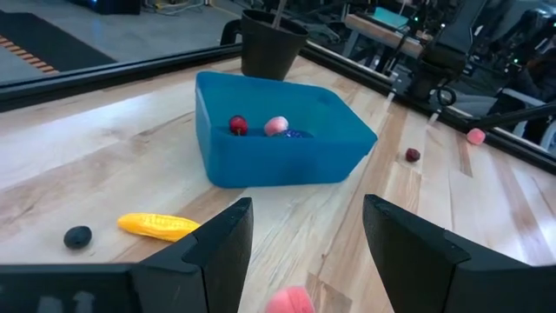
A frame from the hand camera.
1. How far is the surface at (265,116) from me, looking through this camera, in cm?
Roughly 37.5 cm.
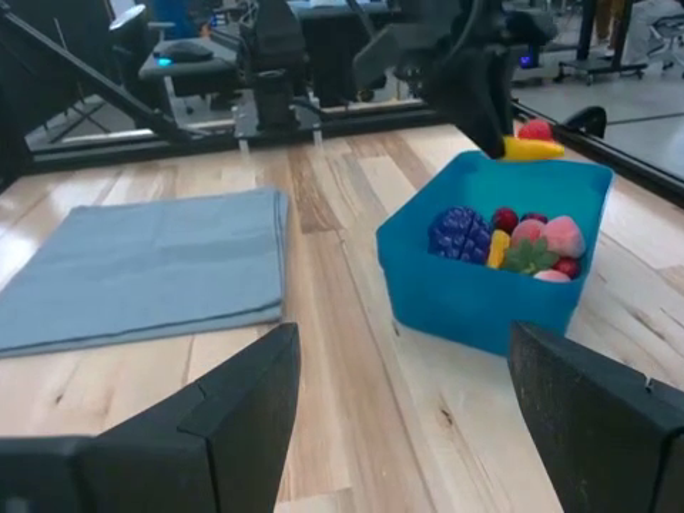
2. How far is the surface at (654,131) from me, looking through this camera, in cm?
Roughly 304.6 cm.
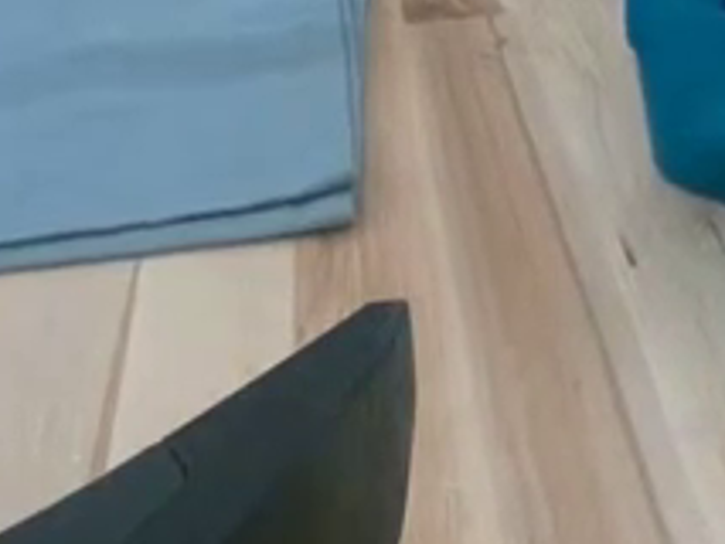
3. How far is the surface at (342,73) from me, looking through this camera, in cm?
Roughly 39.7 cm.
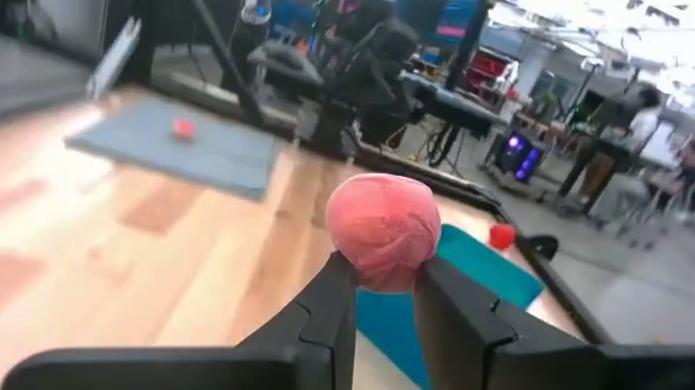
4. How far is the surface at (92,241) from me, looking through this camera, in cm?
Roughly 32.1 cm.
